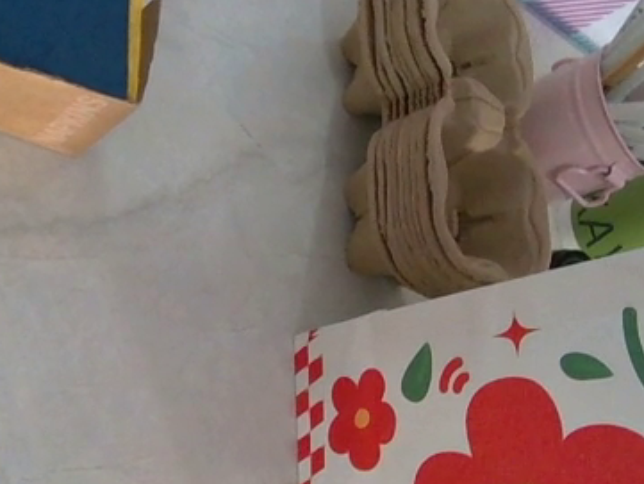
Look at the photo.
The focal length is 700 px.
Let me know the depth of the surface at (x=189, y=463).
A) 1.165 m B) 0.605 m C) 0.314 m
C)
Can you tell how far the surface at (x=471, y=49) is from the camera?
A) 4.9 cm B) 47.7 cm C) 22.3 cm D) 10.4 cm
B)
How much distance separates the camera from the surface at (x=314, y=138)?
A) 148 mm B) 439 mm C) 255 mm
B)
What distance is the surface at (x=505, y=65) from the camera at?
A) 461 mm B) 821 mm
A)
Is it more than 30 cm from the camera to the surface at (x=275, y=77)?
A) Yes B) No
A)
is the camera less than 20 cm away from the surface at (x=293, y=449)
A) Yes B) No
B)
